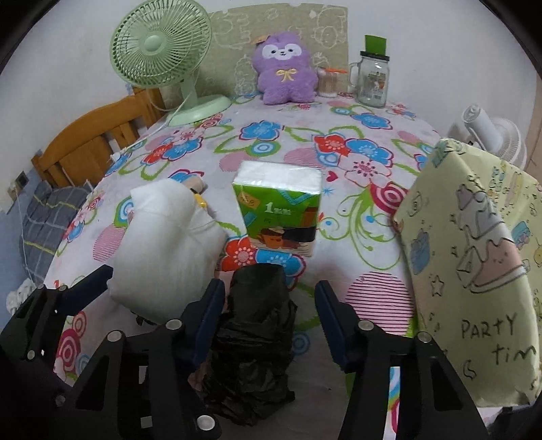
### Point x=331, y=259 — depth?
About 16.3 centimetres

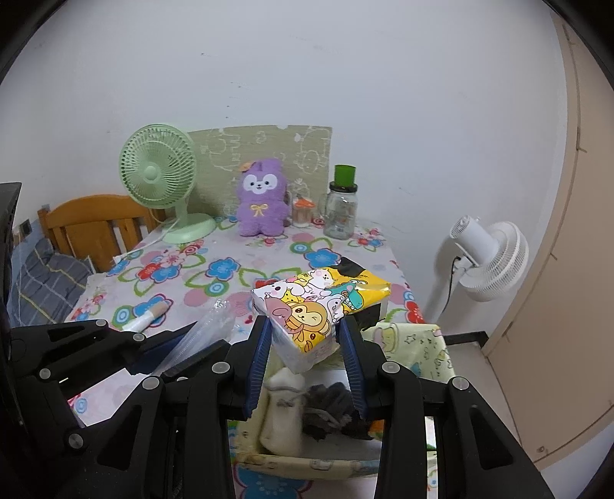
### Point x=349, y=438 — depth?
About 21.2 centimetres

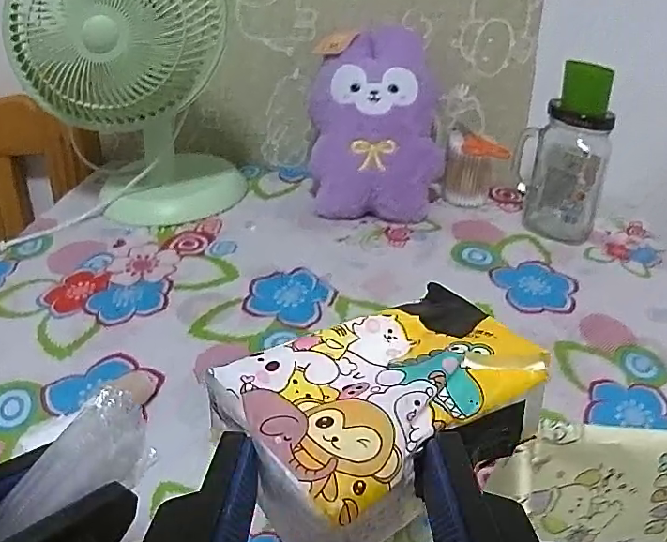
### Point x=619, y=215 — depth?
About 66.1 centimetres

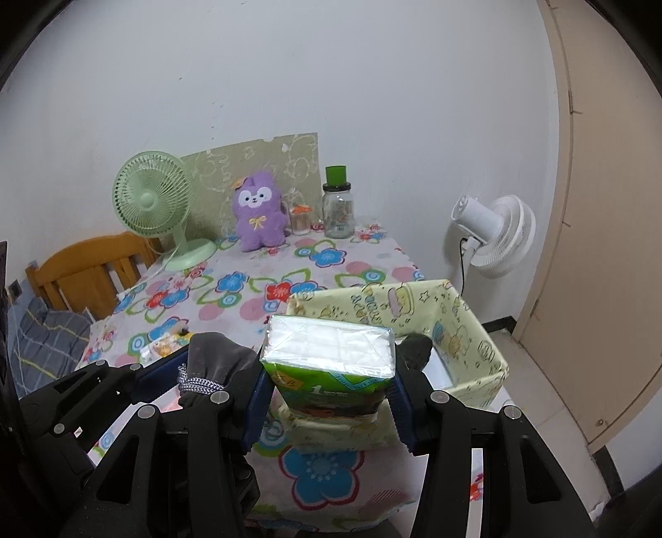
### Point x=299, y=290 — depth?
About 48.0 centimetres

